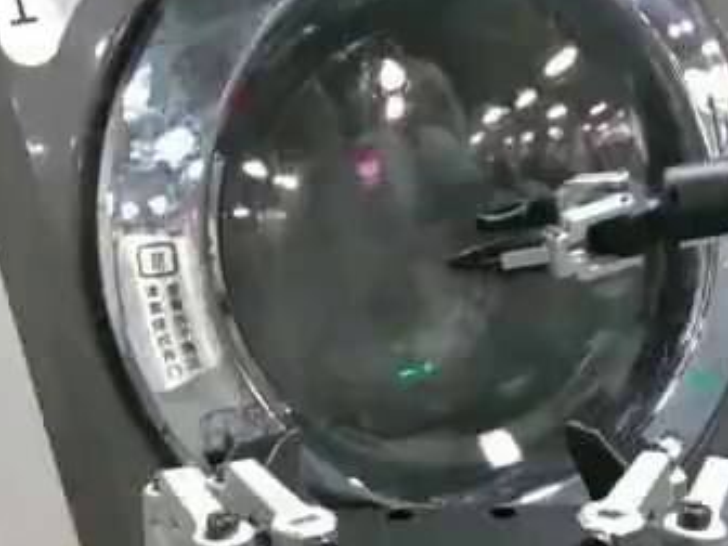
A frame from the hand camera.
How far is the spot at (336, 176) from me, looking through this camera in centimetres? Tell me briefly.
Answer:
Approximately 55.8 cm.
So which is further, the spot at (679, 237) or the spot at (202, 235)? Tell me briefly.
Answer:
I think the spot at (202, 235).
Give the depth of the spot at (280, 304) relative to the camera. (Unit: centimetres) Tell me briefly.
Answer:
55.3 cm.
